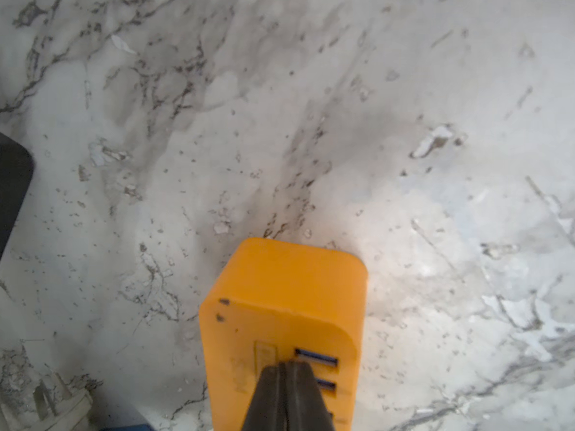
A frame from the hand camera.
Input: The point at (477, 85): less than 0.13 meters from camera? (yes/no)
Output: Yes
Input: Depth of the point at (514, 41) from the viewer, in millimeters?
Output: It's roughly 77 millimeters from the lens.
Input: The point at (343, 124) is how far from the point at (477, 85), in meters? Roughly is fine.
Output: The distance is about 0.03 meters.
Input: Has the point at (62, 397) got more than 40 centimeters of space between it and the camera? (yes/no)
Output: No
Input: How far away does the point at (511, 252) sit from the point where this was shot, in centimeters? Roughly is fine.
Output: 10 centimeters from the camera.
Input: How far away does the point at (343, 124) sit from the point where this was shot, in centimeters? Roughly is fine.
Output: 9 centimeters or so.
